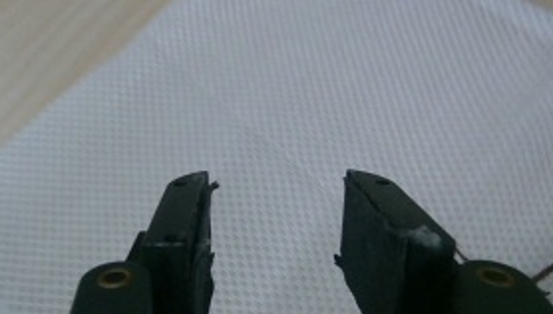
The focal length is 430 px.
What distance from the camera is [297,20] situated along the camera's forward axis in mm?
225

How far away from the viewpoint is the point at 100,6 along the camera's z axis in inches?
9.08

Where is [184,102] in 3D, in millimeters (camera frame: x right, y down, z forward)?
(-45, -26, 205)

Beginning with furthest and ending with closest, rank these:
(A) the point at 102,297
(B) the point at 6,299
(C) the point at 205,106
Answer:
1. (C) the point at 205,106
2. (B) the point at 6,299
3. (A) the point at 102,297

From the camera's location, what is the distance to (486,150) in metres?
0.194

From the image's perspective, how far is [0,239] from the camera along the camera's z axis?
175 mm

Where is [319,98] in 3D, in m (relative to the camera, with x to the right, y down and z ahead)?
(0.019, -0.027, 0.205)

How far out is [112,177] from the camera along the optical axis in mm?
189

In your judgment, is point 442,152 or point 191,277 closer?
point 191,277

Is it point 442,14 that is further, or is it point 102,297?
point 442,14

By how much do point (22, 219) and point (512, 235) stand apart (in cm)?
20.6

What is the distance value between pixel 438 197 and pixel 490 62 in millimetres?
76

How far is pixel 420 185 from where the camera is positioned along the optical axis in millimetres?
188

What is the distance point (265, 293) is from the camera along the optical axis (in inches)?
6.64

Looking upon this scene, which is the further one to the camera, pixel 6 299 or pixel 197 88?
pixel 197 88

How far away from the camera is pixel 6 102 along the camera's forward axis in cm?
20.4

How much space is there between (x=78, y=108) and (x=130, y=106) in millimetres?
26

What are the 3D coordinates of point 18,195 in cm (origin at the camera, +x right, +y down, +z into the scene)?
(-11.6, 1.7, 18.4)

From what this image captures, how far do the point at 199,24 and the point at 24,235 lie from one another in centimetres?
13.3

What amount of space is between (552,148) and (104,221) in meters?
0.196

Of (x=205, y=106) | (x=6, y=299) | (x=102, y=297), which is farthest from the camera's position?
(x=205, y=106)

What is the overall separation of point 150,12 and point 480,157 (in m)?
0.177

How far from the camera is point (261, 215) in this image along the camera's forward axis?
0.594 ft
